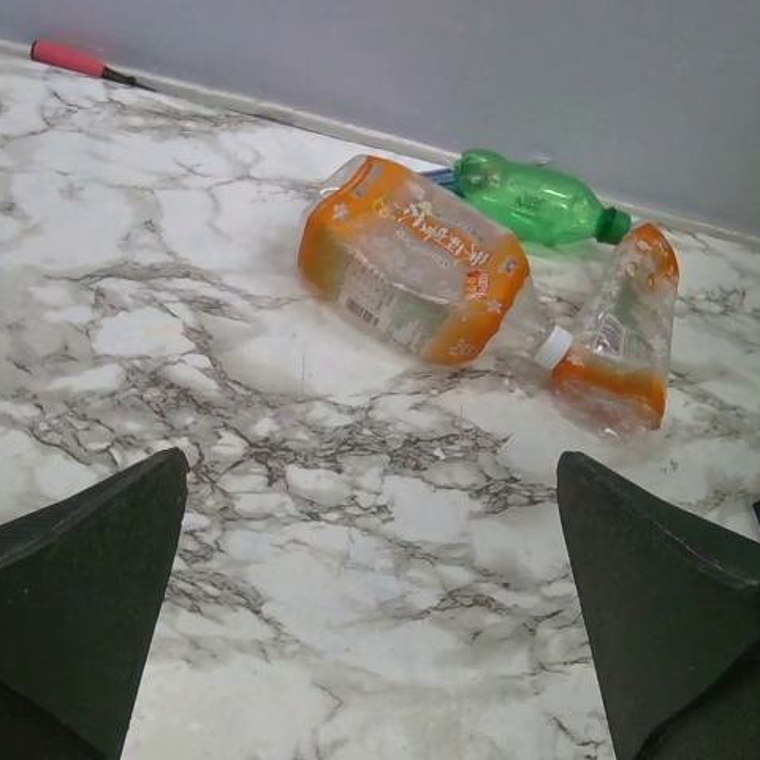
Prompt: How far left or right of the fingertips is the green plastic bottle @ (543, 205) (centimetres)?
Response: 12.7cm to the right

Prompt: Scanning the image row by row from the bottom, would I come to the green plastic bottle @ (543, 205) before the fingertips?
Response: No

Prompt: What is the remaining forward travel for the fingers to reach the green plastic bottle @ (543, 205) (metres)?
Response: Approximately 0.363m

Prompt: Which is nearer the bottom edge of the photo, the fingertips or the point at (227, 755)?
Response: The point at (227, 755)

